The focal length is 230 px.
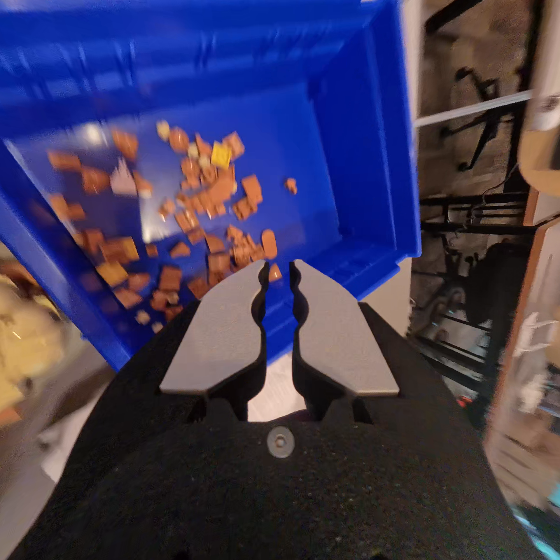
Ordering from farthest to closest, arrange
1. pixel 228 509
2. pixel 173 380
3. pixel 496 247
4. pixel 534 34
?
pixel 496 247, pixel 534 34, pixel 173 380, pixel 228 509

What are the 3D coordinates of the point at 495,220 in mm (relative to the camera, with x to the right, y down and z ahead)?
(1975, -548, 2157)

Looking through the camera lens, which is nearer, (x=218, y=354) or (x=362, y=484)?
(x=362, y=484)

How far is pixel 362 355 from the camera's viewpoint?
7.4cm

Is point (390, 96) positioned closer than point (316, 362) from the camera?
No

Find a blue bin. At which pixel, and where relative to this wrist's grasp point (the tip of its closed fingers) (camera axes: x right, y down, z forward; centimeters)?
(363,121), offset (8.0, -14.2, 8.0)

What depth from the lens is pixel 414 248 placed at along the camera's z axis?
247 millimetres

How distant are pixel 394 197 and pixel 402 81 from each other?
0.302ft

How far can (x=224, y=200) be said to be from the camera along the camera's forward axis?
0.760ft

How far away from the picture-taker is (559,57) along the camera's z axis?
0.604 feet

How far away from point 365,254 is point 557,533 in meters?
4.26

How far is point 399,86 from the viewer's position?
0.19 meters

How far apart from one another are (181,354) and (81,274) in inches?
5.73

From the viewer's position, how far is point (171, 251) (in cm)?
21.4

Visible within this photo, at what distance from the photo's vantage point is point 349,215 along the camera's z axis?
0.962 ft

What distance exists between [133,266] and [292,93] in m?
0.23

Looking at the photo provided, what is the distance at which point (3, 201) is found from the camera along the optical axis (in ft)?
0.42

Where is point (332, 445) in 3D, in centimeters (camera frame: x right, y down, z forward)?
(1.1, 3.5, 4.9)
